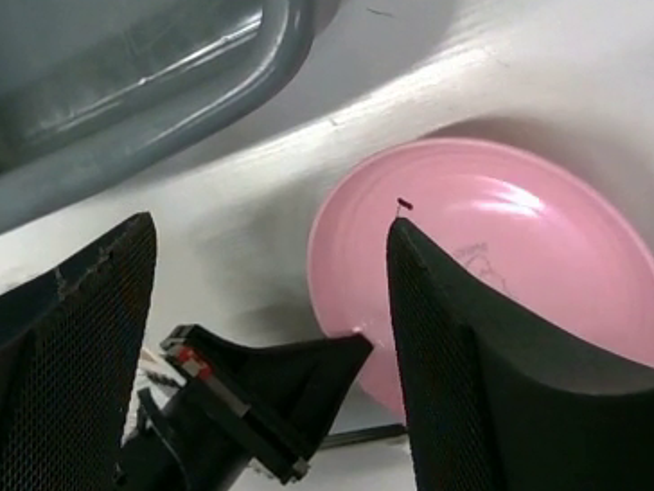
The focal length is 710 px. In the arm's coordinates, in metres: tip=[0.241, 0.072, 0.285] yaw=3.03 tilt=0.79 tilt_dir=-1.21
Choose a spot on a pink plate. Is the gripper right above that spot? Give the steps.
Pink plate: pixel (514, 216)
Spot straight below the gripper: (495, 93)
Offset right in the image ≈ 0.014 m
Offset up in the image ≈ -0.069 m
Image right, in the arm's axes = (cos(yaw), sin(yaw)) = (cos(3.03), sin(3.03)) = (-0.994, 0.111)
Image up, in the arm's axes = (-sin(yaw), cos(yaw)) = (-0.111, -0.994)
Move = offset right · image right + offset up · image up = 0.014 · (-0.994, 0.111) + (-0.069) · (-0.111, -0.994) = (-0.006, 0.070) m
Target = tip + move = (0.241, 0.072) + (-0.006, 0.070) = (0.235, 0.142) m
Length of the move = √((-0.006)² + 0.070²) = 0.070 m
Lined up (within 0.02 m)? 0.070 ≥ 0.02, so no
